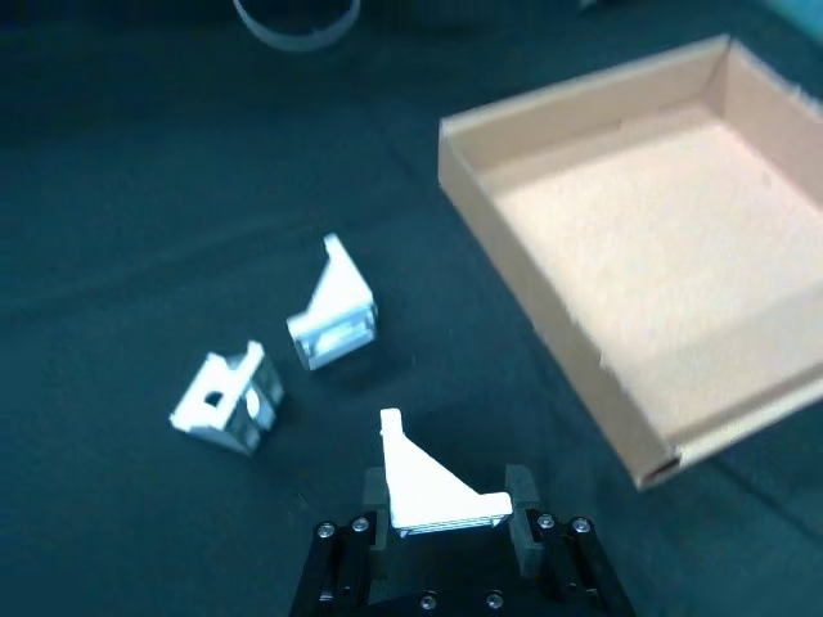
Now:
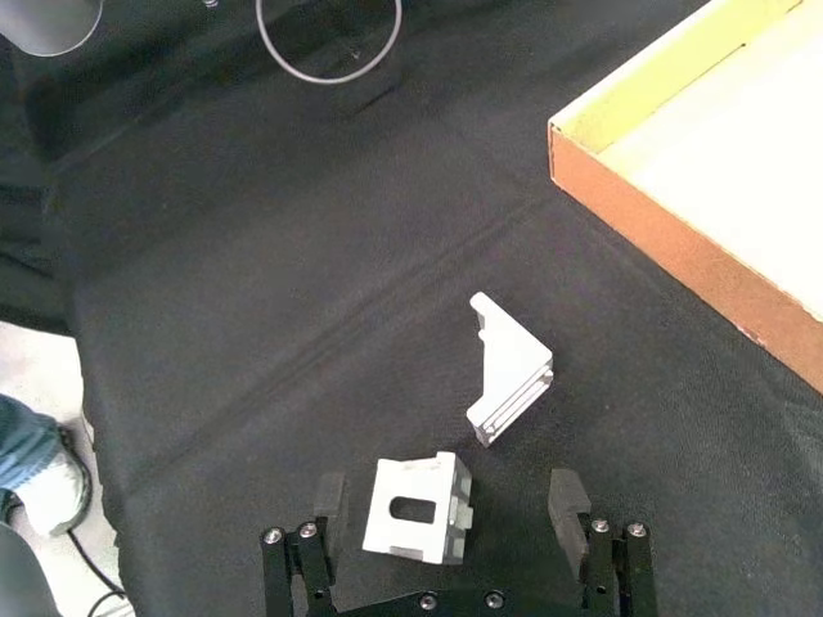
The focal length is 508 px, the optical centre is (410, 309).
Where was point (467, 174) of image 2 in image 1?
[372, 157]
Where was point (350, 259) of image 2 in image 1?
[249, 196]
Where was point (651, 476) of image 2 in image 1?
[427, 420]
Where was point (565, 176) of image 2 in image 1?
[445, 177]
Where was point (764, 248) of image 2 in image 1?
[575, 276]
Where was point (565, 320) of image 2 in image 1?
[406, 289]
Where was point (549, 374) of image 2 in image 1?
[370, 318]
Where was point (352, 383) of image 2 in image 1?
[214, 295]
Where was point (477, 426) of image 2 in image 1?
[296, 340]
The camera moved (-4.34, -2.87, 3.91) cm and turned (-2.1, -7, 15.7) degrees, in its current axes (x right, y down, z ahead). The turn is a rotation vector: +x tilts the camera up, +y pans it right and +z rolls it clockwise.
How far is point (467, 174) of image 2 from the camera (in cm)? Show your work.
Same point in image 1: (372, 157)
Lens distortion: small
With the camera's turn undone = (372, 157) rotated by (2.1, 7, -15.7) degrees = (391, 145)
Disparity in x = 391 - 467 = -76 px
Pixels from centre = 391 - 410 = -19 px
Depth = (focal length * move right - pixels from centre * move ahead) / disparity = (508 * (-4.34) - (-19) * 3.91) / (-76) = (-2204.72 - (-74.29)) / (-76) = -2130.43 / (-76) = 28.0 cm
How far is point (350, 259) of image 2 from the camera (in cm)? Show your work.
Same point in image 1: (249, 196)
Lens distortion: small
With the camera's turn undone = (249, 196) rotated by (2.1, 7, -15.7) degrees = (287, 219)
Disparity in x = 287 - 350 = -63 px
Pixels from centre = 287 - 410 = -123 px
Depth = (focal length * move right - pixels from centre * move ahead) / disparity = (508 * (-4.34) - (-123) * 3.91) / (-63) = (-2204.72 - (-480.93)) / (-63) = -1723.79 / (-63) = 27.4 cm
